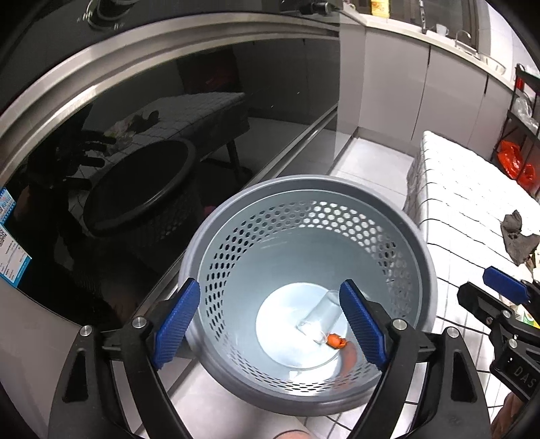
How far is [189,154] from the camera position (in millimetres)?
243

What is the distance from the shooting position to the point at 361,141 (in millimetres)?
1138

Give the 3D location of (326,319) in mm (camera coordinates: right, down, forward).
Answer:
(114, 190, 379)

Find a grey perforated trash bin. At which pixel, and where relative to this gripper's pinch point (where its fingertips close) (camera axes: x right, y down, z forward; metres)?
(427, 256), offset (0.165, -0.003, 0.040)

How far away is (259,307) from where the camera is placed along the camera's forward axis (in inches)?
15.59

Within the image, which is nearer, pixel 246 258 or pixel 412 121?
pixel 246 258

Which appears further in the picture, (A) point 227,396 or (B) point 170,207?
(A) point 227,396

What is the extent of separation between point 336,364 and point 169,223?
14.59 inches

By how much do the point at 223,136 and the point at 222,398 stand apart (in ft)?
1.633

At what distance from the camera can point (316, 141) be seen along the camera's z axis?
0.593 meters

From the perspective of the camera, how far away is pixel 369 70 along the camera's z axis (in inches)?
31.28

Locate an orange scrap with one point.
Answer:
(335, 341)

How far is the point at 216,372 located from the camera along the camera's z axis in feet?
0.416

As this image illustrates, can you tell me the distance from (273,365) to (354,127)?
1.201m

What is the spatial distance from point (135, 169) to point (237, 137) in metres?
0.169

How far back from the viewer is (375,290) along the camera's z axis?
26.4 cm

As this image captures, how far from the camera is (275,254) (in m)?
0.340

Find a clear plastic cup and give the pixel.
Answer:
(321,317)

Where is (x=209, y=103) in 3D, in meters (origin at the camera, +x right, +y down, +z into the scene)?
(-0.079, -0.158, 0.226)

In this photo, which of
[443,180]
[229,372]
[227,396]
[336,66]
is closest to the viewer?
[229,372]
